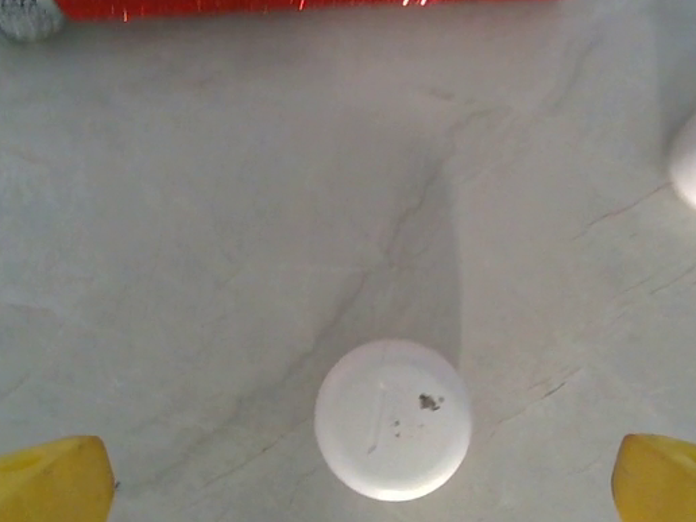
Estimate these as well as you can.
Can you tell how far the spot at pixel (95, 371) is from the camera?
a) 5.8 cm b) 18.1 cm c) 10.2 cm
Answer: b
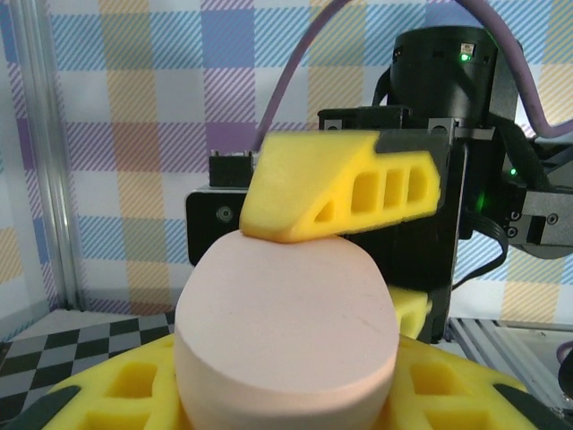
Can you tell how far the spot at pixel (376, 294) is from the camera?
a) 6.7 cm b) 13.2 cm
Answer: a
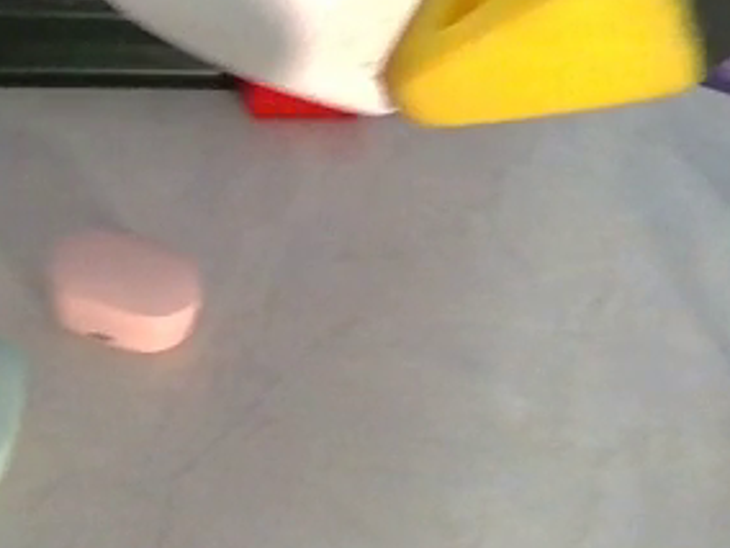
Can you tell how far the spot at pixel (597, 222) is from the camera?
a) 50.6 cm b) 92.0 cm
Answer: a
